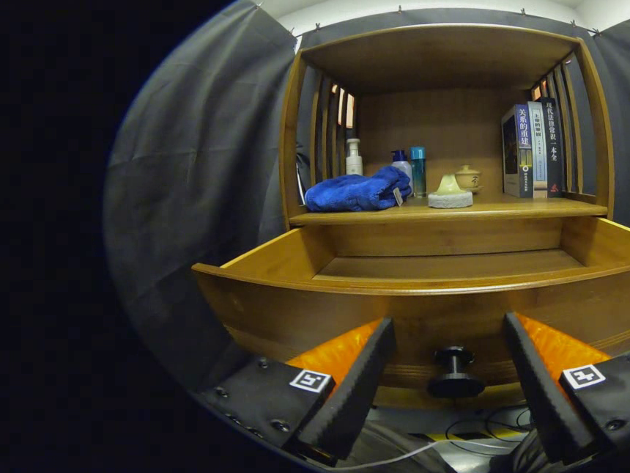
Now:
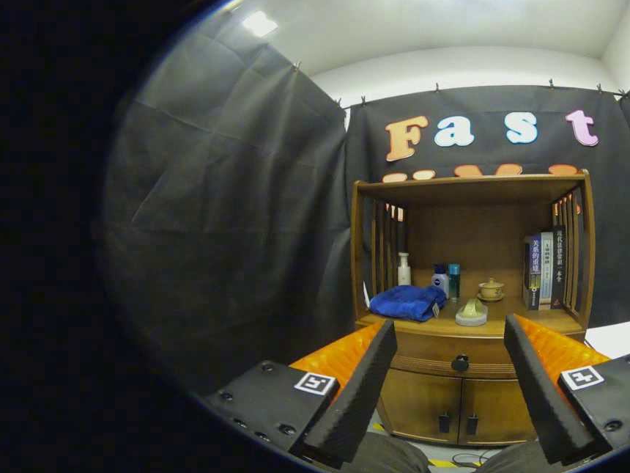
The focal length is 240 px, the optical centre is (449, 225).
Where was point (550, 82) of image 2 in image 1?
[522, 11]
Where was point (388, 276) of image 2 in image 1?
[333, 170]
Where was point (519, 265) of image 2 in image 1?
[497, 152]
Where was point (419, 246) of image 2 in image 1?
[373, 139]
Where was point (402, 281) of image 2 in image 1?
[351, 172]
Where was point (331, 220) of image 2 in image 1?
[272, 138]
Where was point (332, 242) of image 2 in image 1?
[272, 163]
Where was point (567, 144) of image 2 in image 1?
hidden
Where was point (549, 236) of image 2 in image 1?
[537, 106]
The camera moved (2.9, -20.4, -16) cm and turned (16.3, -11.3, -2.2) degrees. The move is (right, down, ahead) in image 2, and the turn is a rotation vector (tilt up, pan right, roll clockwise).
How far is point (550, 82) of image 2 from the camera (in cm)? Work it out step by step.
Match in image 1: (522, 11)
Lens distortion: too large to triangulate
Depth by eye ≈ 152.5 cm
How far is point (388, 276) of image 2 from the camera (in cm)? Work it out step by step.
Match in image 1: (333, 170)
Lens distortion: too large to triangulate
Depth by eye ≈ 77.2 cm
